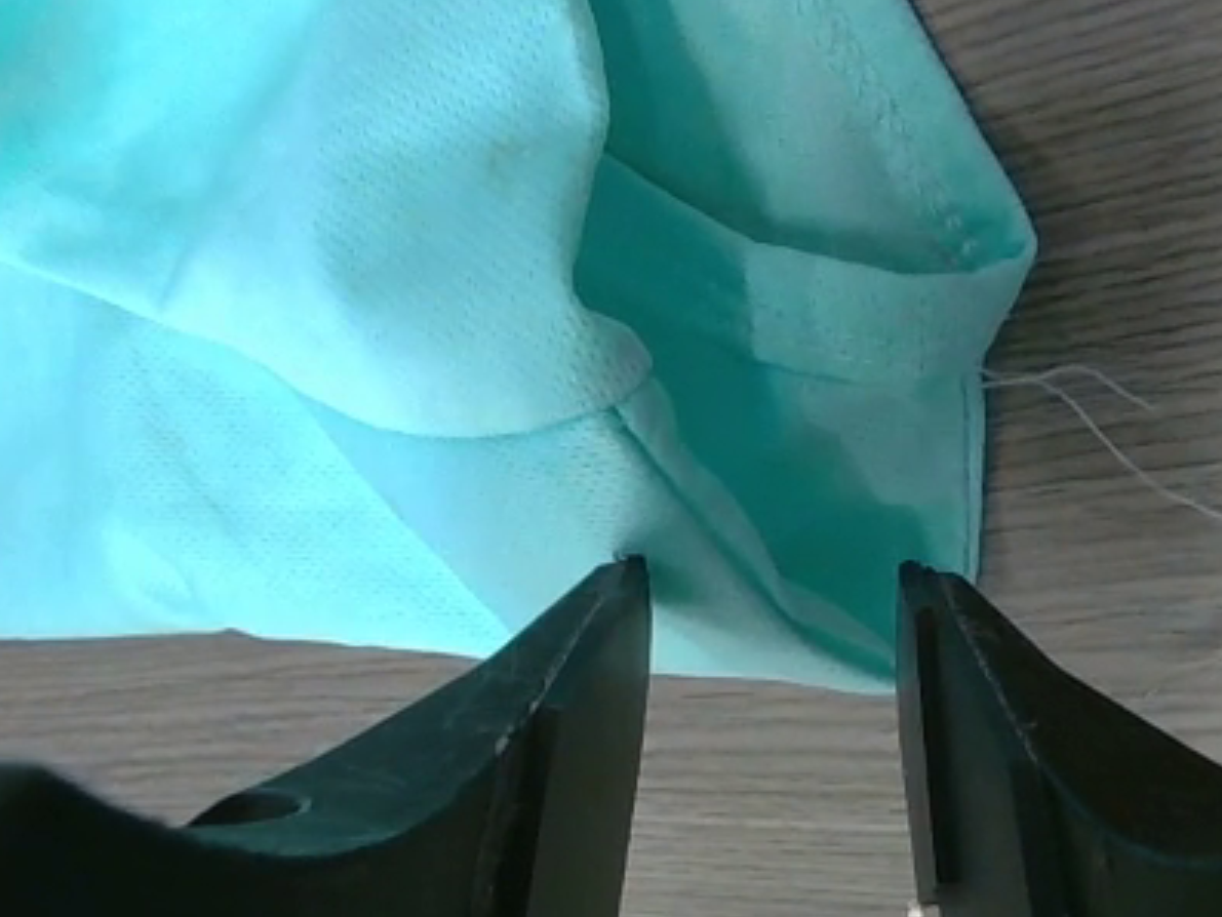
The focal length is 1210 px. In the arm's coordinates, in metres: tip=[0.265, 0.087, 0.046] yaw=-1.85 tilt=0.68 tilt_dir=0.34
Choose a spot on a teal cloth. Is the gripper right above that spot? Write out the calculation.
Teal cloth: at (404, 176)
Spot straight below the gripper: (830, 547)
Error right in the image ≈ -0.053 m
Error up in the image ≈ 0.049 m
Image right, in the arm's axes = (cos(yaw), sin(yaw)) = (cos(-1.85), sin(-1.85)) = (-0.276, -0.961)
Image up, in the arm's axes = (-sin(yaw), cos(yaw)) = (0.961, -0.276)
Move = error right * image right + error up * image up = -0.053 * (-0.276, -0.961) + 0.049 * (0.961, -0.276) = (0.062, 0.037) m
New position = tip + move = (0.265, 0.087) + (0.062, 0.037) = (0.327, 0.124) m
Length of the move = sqrt(0.062^2 + 0.037^2) = 0.072 m
Lined up (within 0.02 m)? 0.072 >= 0.02, so no
